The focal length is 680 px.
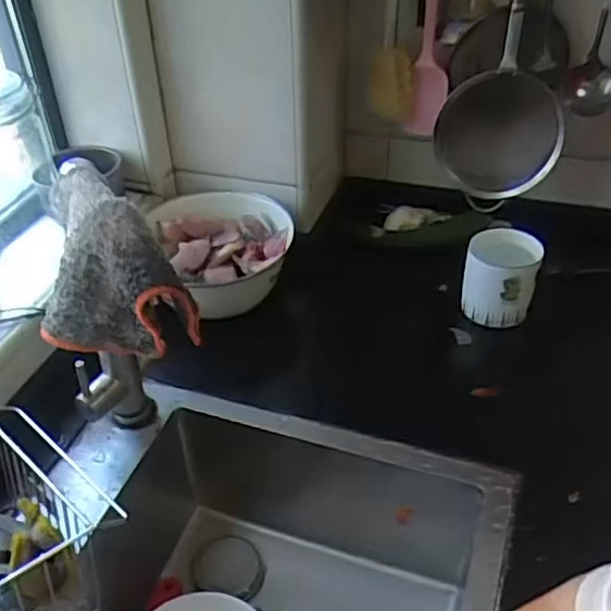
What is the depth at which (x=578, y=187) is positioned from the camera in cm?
89.6

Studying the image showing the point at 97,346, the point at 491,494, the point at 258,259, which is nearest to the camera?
the point at 97,346

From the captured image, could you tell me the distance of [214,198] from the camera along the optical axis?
895mm

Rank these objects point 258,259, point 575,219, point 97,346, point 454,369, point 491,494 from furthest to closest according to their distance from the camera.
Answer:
point 575,219
point 258,259
point 454,369
point 491,494
point 97,346

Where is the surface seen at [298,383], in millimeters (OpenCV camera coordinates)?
(-8, 86, 747)

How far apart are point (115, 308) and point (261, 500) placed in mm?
357

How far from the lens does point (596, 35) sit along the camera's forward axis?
769 mm

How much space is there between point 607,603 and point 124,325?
0.362 meters

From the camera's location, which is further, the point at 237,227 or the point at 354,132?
the point at 354,132

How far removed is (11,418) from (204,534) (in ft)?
0.966

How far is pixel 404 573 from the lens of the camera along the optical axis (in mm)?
745

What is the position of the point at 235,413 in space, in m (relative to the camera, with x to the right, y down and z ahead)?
(-0.073, 0.113, 0.699)

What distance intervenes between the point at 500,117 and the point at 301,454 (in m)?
0.457

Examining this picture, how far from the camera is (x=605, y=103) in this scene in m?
0.802

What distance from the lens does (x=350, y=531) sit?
0.739m

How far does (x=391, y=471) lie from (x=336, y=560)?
0.573 ft

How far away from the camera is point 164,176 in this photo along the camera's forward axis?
0.889 m

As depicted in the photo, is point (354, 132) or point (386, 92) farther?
point (354, 132)

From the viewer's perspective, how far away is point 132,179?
871 millimetres

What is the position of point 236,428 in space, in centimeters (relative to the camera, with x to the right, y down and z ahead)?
(-7.3, 13.0, 70.4)

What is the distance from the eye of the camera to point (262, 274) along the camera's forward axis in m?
0.766

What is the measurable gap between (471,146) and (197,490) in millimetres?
528
